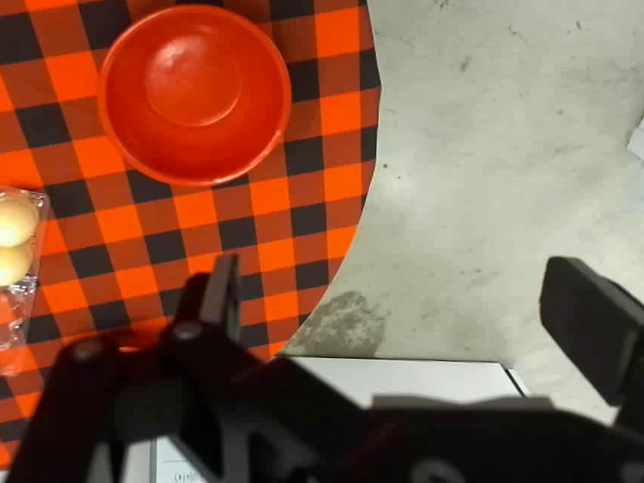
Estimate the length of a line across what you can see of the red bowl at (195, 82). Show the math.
Physical span ≈ 15.8 cm
Opposite edges: (98, 95), (290, 95)
Span in the image = 290 - 98 = 192 px
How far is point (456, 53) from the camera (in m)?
1.248
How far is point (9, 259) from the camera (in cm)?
52.3
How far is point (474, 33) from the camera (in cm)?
123.2
